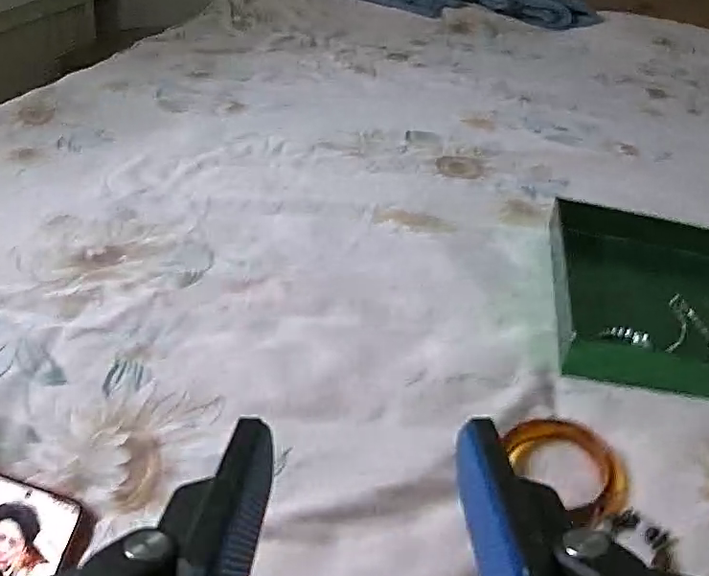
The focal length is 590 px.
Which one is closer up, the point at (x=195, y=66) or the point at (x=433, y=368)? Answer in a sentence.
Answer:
From the camera's viewpoint, the closer of the point at (x=195, y=66) and the point at (x=433, y=368) is the point at (x=433, y=368).
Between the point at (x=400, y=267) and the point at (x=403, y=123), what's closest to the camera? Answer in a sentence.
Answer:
Comparing the point at (x=400, y=267) and the point at (x=403, y=123), the smaller distance from the camera belongs to the point at (x=400, y=267).
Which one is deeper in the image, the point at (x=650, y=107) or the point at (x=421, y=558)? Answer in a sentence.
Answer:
Comparing how far the point at (x=421, y=558) and the point at (x=650, y=107) are from the camera, the farther is the point at (x=650, y=107).
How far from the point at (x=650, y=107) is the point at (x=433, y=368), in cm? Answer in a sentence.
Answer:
The vector from the point at (x=433, y=368) to the point at (x=650, y=107) has a length of 88.2 cm.
